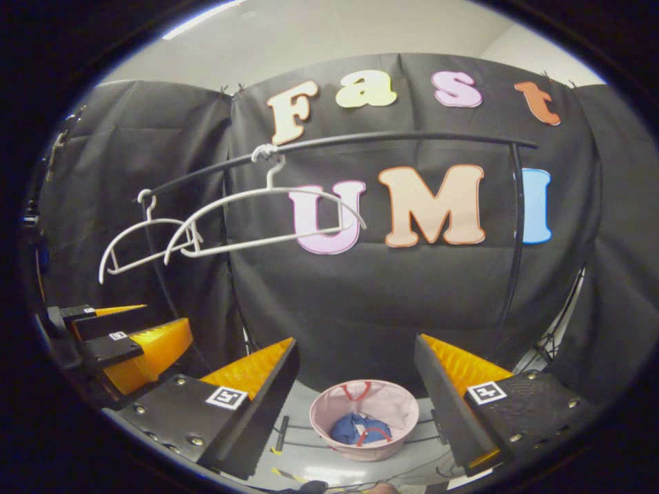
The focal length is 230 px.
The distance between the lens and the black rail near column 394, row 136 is 31.5 centimeters.
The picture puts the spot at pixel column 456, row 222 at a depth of 63.5 centimeters.
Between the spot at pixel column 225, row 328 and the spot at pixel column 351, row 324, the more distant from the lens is the spot at pixel column 225, row 328.
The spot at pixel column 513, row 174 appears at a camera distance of 50.8 centimeters.
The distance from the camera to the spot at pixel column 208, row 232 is 86.8 centimeters.
